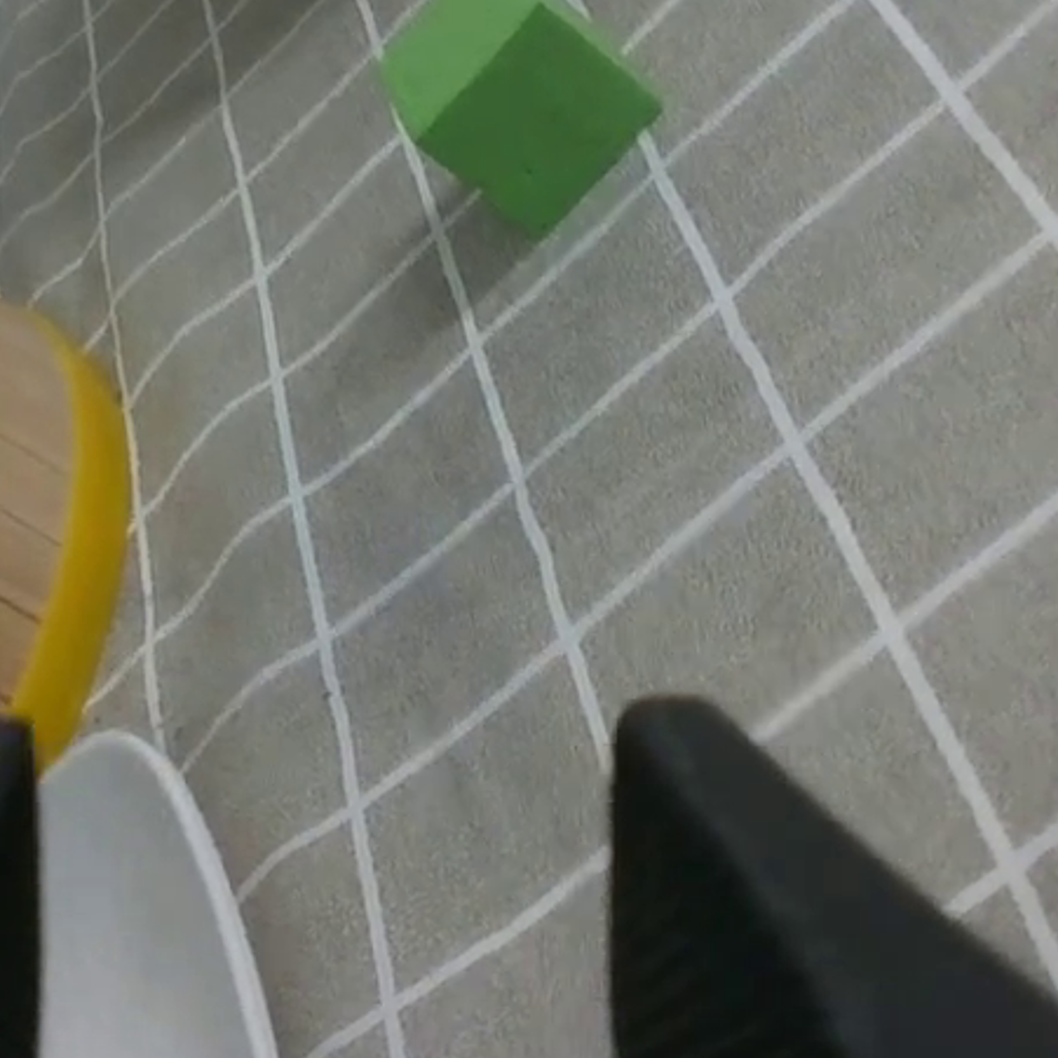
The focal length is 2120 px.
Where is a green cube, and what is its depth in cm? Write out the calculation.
Position in the image: (524, 104)
Edge pixels: (425, 9), (600, 179)
Apparent span = sqrt((600 - 425)^2 + (179 - 9)^2) = 244 px
Actual span ≈ 4.7 cm
Depth = focal length * actual span / apparent span = 2120 * 4.7 / 244 = 40.8 cm
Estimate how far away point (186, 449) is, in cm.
46.4
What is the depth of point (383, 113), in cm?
47.8
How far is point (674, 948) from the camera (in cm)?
10.2
